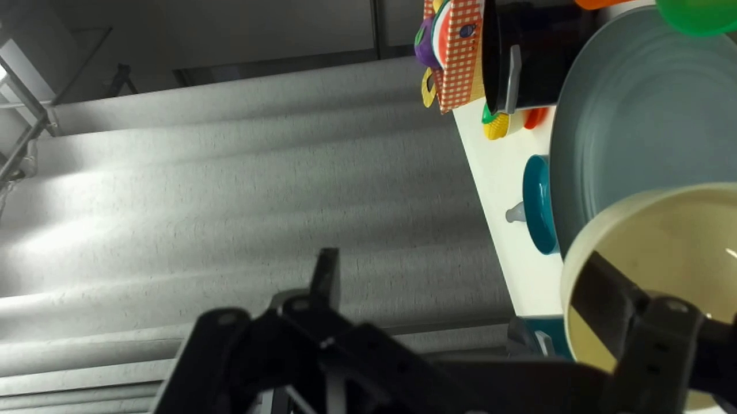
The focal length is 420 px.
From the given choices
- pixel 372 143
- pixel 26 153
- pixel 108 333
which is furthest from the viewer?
pixel 26 153

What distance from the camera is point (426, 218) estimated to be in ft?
4.007

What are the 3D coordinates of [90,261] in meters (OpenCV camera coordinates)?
(-0.853, 0.163, 1.291)

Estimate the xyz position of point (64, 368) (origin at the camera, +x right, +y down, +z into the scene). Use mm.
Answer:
(-765, 403, 1060)

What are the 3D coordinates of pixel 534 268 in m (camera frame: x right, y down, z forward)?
(0.235, 0.088, 0.607)

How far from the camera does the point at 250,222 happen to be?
4.253 feet

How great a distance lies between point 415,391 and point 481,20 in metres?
0.558

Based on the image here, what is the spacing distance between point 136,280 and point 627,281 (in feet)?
4.390

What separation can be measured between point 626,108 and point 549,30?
0.309 ft

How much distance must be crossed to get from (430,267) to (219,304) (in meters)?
0.574

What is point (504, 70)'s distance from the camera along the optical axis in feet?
1.242

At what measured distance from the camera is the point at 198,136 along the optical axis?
1.536m

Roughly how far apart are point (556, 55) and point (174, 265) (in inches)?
46.40

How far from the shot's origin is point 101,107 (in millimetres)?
1745

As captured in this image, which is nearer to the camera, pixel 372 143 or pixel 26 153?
pixel 372 143

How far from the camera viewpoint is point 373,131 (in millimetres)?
1466

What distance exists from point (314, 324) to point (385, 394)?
3.2 centimetres

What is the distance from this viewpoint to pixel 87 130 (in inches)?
67.68

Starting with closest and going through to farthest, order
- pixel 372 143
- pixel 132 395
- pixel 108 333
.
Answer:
pixel 132 395 < pixel 108 333 < pixel 372 143

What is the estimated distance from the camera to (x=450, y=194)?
1.256m

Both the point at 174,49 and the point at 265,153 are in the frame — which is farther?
the point at 174,49

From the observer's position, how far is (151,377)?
37.76 inches

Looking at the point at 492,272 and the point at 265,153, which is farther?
the point at 265,153
